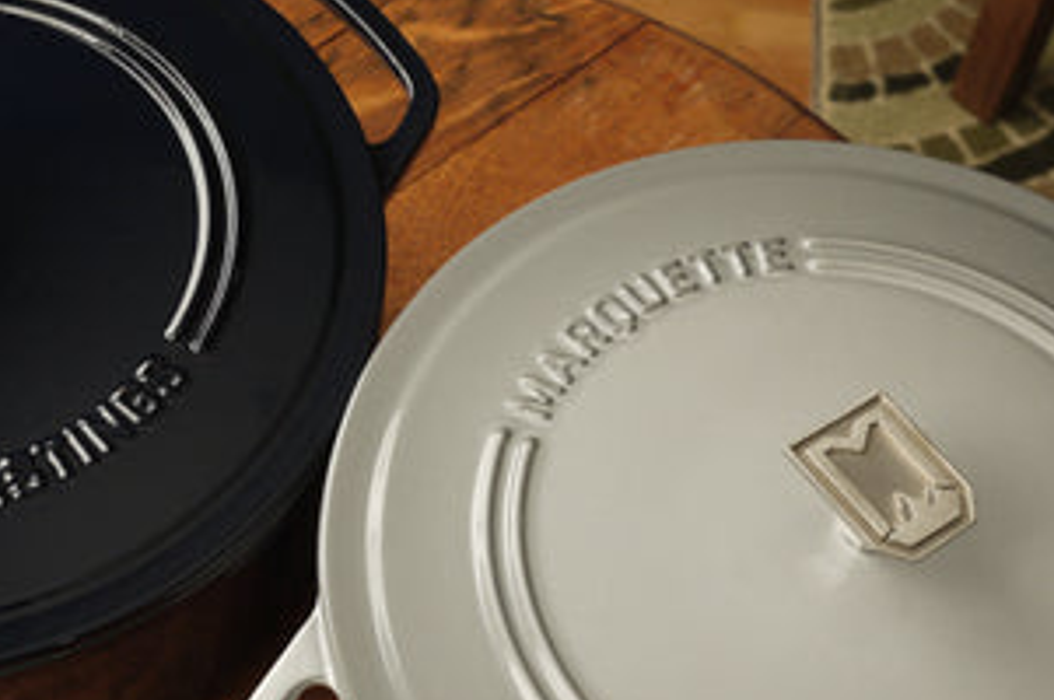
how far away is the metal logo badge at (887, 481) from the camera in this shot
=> 0.623 metres.
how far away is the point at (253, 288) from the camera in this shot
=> 0.750 metres.
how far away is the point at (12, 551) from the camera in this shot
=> 0.704 metres.
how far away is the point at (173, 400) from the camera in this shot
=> 0.728 metres.
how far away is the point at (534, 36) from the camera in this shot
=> 0.981 metres.
